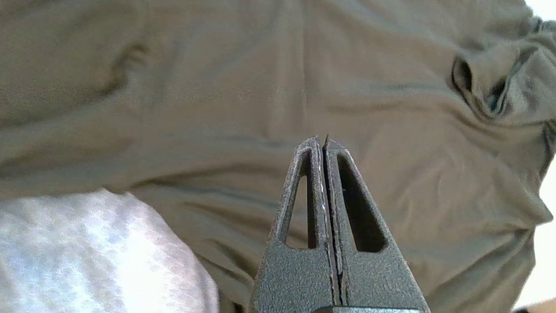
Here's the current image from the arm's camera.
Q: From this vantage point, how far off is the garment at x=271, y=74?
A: 22.8 centimeters
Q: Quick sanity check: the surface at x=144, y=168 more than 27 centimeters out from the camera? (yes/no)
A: no
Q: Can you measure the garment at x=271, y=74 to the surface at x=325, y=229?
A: 16.2 centimeters
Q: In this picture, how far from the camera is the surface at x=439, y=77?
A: 31.7 centimeters
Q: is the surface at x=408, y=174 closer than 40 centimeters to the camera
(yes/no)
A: yes
